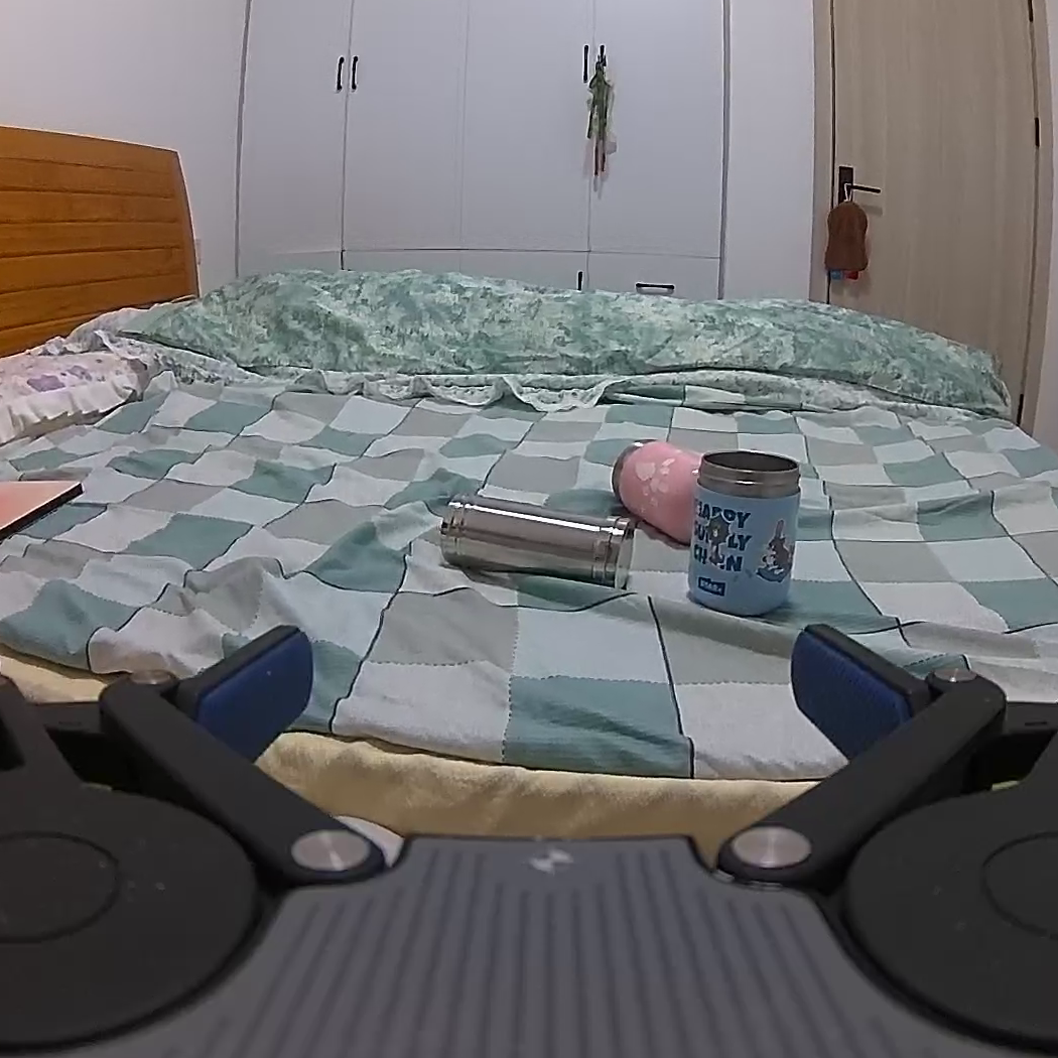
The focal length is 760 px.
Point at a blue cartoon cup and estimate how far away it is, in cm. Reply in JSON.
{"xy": [743, 546], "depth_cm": 53.3}
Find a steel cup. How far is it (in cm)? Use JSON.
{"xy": [536, 541], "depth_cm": 59.1}
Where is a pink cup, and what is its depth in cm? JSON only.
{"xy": [653, 487], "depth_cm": 70.2}
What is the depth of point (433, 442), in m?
1.00
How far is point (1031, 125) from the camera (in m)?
2.09
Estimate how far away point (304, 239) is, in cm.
246.5
